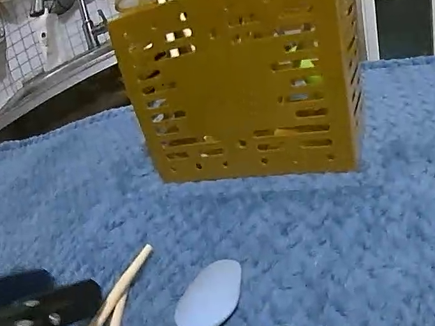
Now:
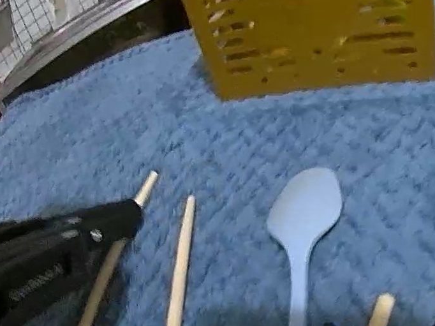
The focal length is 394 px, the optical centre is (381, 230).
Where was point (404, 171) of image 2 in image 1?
[300, 268]
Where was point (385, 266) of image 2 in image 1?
out of view
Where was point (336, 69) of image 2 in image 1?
[261, 159]
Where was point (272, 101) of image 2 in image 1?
[204, 187]
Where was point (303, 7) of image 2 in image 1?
[228, 100]
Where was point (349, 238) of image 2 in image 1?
out of view
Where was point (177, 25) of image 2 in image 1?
hidden
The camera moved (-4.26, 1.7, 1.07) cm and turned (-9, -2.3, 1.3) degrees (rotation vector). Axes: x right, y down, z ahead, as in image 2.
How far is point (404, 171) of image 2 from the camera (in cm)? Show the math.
In image 1: (300, 268)
Lens distortion: small
Corrected for the turn = (300, 268) rotated by (9, 2.3, -1.3) degrees = (317, 208)
Disparity in x = 317 - 404 = -87 px
Pixels from centre = 317 - 381 = -64 px
Depth = (focal length * move right - pixels from centre * move ahead) / disparity = (394 * (-4.26) - (-64) * 1.07) / (-87) = (-1678.44 - (-68.48)) / (-87) = -1609.96 / (-87) = 18.5 cm
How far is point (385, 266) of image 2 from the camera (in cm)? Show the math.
In image 1: out of view, so can't triangulate
Depth ≈ 15.1 cm
